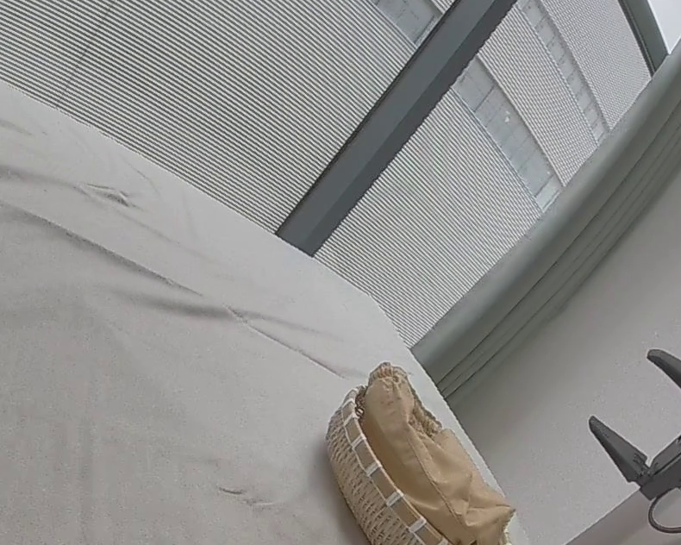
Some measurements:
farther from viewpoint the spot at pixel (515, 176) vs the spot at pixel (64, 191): spot at pixel (515, 176)
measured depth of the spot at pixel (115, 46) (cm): 103
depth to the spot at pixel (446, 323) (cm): 182
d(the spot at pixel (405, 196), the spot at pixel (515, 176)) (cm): 47
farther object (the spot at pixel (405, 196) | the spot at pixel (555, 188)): spot at pixel (555, 188)
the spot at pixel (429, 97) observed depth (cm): 139
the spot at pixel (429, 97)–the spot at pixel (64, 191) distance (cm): 114
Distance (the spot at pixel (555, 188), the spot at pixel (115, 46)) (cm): 162
